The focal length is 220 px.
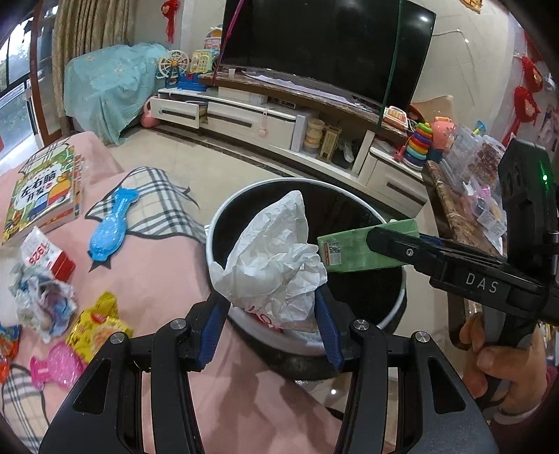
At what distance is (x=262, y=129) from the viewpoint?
1.122 meters

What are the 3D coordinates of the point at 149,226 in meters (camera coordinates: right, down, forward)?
(-0.133, -0.004, 0.214)

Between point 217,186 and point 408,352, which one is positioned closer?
point 408,352

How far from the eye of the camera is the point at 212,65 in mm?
1149

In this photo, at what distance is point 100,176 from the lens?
277 mm

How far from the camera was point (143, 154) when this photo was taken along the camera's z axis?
3.871 feet

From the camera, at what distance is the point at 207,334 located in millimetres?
75

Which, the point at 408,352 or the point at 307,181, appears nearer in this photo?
the point at 408,352

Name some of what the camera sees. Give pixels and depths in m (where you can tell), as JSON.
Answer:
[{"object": "TV cabinet", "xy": [279, 118], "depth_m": 1.043}, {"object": "blue toy", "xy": [108, 230], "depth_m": 0.187}, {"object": "book", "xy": [42, 192]}, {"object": "crumpled white plastic bag", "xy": [275, 265], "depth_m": 0.096}, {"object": "carton", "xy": [364, 249], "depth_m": 0.153}, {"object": "pink toy", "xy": [56, 363]}]

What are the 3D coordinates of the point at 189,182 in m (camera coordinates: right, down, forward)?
(-0.410, -0.242, 1.045)

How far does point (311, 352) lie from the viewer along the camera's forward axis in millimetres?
139

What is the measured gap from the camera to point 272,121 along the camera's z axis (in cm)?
106.3

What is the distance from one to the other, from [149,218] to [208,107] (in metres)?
1.235

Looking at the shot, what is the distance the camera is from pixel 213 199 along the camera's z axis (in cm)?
98.5

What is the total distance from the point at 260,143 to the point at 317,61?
59.9 centimetres

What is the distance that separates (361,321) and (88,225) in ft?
0.930

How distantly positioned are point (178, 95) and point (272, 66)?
68.1 centimetres
